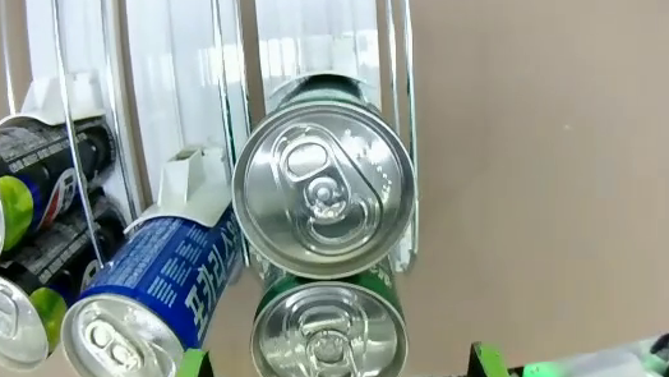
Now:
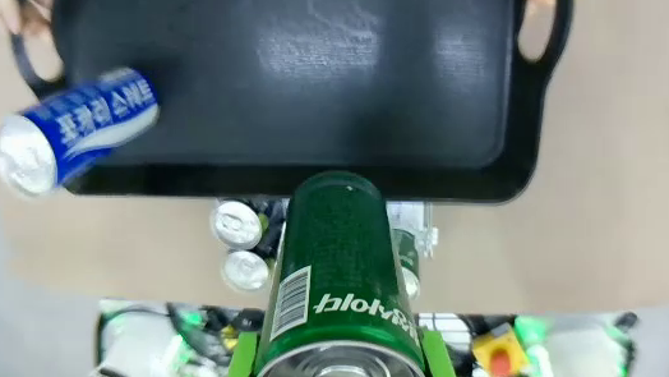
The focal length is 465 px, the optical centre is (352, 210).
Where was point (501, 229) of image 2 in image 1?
[525, 211]
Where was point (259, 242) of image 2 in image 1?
[22, 254]
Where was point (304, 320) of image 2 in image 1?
moved
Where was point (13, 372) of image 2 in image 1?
out of view
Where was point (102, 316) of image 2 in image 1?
out of view
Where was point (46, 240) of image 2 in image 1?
out of view
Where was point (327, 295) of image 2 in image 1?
moved
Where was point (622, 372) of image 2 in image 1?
out of view
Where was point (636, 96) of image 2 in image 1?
out of view
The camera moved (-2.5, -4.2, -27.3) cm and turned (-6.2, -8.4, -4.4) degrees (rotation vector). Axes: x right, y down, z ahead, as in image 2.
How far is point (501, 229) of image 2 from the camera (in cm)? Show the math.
Same point in image 1: (525, 211)
Lens distortion: too large to triangulate
Estimated depth ≈ 54.0 cm
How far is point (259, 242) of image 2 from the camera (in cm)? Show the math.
Same point in image 1: (22, 254)
Lens distortion: too large to triangulate
Estimated depth ≈ 45.9 cm
